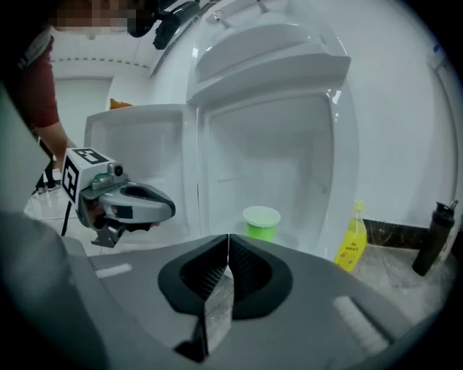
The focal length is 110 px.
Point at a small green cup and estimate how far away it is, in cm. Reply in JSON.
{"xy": [262, 220], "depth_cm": 18.4}
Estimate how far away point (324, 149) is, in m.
0.213
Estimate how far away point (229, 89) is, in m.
0.165
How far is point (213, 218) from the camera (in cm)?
26.4
